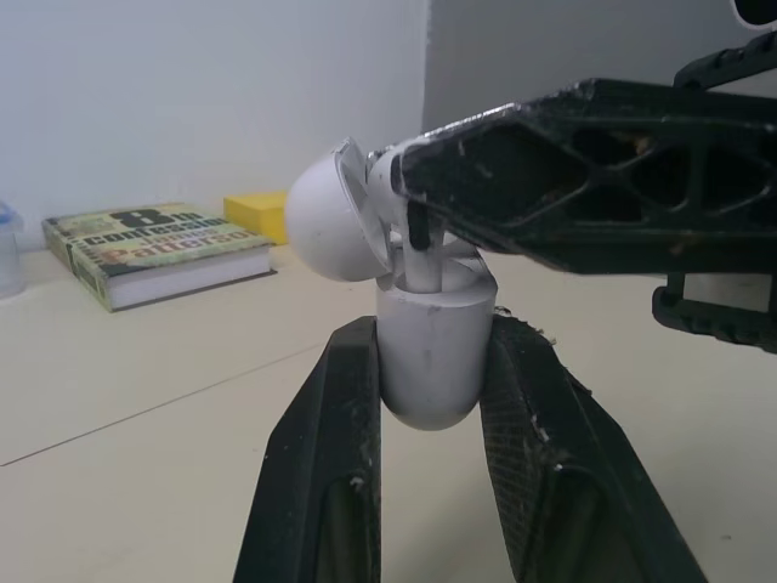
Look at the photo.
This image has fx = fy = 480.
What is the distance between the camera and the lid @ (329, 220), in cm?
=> 7 cm
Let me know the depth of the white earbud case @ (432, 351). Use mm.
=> 77 mm
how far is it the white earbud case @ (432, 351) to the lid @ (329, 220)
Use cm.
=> 3 cm
